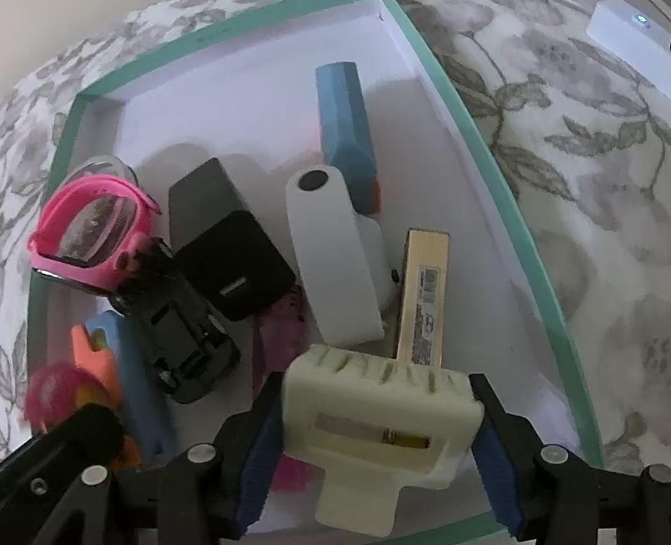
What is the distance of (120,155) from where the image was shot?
214 mm

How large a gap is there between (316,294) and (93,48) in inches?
16.26

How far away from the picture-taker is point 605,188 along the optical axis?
15.4cm

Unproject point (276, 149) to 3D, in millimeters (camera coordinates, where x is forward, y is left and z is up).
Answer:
(189, 31, 63)

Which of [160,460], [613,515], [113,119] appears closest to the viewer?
[613,515]

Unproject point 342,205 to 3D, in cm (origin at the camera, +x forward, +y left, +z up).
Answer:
(11.1, -0.2, 2.0)

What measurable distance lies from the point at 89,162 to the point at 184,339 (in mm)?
123

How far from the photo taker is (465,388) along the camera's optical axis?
95mm

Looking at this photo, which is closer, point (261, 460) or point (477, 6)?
point (261, 460)

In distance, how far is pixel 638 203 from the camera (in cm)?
14.8

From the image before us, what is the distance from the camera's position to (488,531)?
0.093 metres

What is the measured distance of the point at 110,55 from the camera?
281mm

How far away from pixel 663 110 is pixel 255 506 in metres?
0.299

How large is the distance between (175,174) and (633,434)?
0.261 meters

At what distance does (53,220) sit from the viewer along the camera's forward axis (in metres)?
0.138

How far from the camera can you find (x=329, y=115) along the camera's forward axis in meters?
0.138

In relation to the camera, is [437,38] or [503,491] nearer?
[503,491]

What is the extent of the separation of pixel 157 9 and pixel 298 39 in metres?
0.218

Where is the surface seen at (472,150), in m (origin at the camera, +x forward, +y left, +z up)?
(0.147, -0.057, 0.052)

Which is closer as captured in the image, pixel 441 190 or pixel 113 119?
pixel 441 190

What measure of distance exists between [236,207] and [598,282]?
15.0 centimetres

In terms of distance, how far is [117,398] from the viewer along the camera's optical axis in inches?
5.31

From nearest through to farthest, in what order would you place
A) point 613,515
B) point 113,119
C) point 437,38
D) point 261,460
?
1. point 613,515
2. point 261,460
3. point 437,38
4. point 113,119
